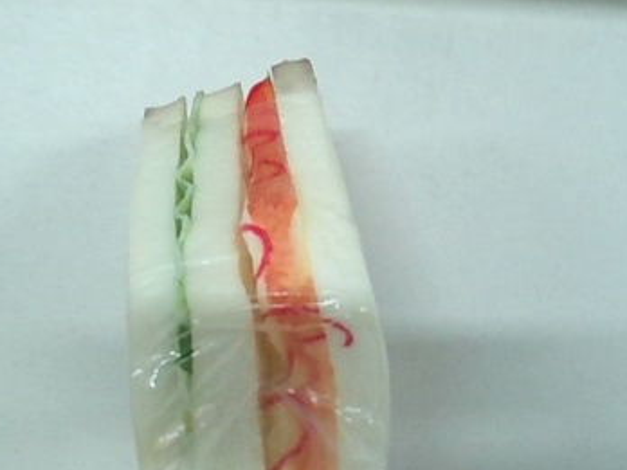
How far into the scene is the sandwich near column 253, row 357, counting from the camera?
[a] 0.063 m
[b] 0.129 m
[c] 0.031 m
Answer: b
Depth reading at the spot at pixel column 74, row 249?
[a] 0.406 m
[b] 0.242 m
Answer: b
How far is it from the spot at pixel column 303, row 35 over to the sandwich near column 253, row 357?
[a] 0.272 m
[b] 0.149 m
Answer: b
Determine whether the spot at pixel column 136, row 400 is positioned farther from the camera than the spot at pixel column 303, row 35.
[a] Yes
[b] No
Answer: b
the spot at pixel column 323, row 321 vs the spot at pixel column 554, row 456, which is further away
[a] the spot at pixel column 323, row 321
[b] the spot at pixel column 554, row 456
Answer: b
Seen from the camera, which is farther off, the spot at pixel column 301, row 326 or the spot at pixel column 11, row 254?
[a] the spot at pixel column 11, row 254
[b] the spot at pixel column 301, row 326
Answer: a
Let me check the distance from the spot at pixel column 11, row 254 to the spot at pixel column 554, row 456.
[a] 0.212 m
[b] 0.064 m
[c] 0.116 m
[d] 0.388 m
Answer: a
